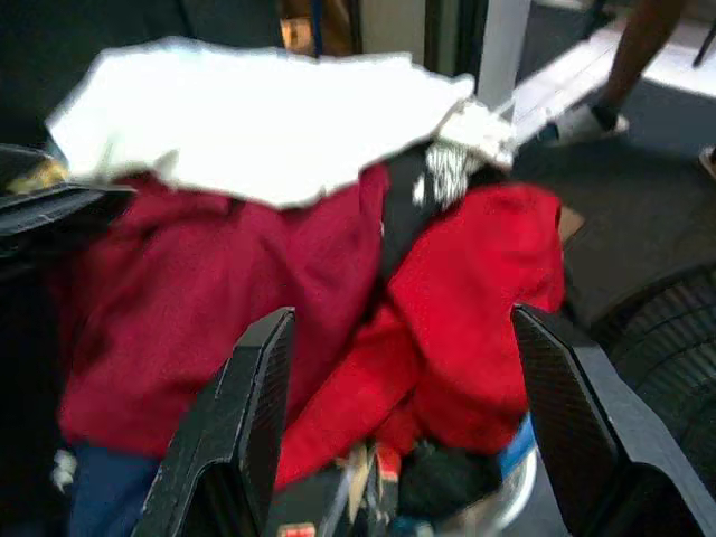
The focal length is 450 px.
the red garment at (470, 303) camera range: 0.221m
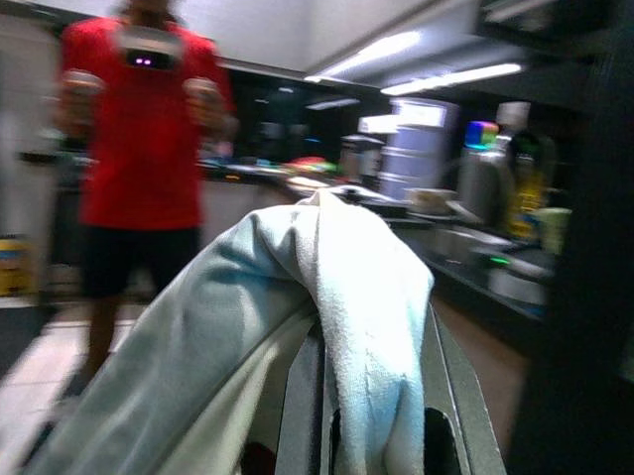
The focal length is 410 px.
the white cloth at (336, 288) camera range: 0.078m
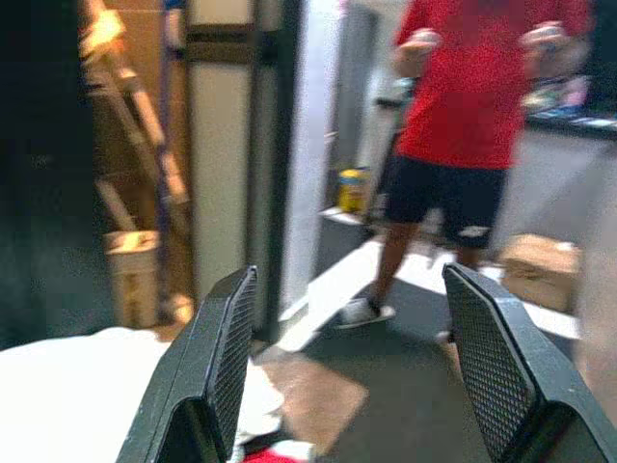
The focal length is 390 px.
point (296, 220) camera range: 1.177m
